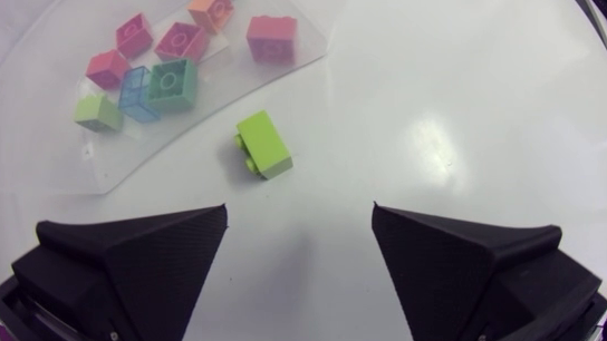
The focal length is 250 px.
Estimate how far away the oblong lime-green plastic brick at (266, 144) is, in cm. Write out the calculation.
Real span ≈ 2.1 cm
Opposite edges: (247, 155), (280, 136)
Span in the image = √((280 − 247)² + (155 − 136)²) = 38 px
Distance from the camera = focal length × real span ÷ span in the image = 250 × 2.1 ÷ 38 = 13.8 cm
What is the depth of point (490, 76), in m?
0.180
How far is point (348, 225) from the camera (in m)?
0.154
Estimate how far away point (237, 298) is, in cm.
14.3
